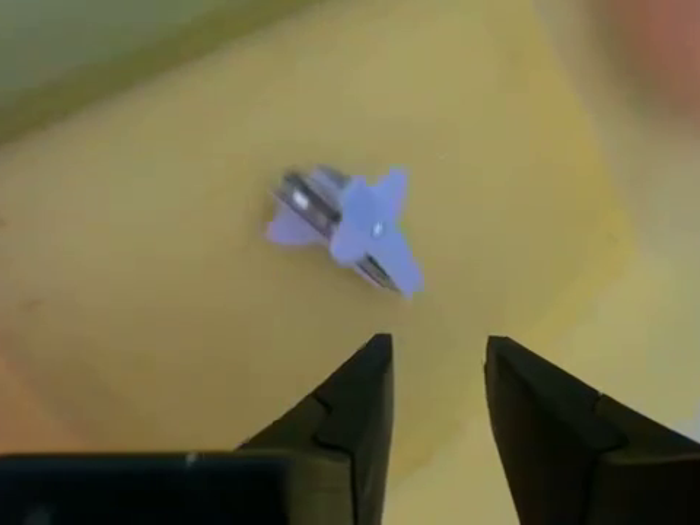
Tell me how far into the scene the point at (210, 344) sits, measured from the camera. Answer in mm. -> 146 mm or so.
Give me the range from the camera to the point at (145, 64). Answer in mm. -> The point at (145, 64) sits about 139 mm away.
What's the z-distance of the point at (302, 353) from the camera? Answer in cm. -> 15.5 cm, roughly.
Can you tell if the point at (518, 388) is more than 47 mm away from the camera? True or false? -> true
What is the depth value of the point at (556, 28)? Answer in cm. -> The point at (556, 28) sits about 19.0 cm away.
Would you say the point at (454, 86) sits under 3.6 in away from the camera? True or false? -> false
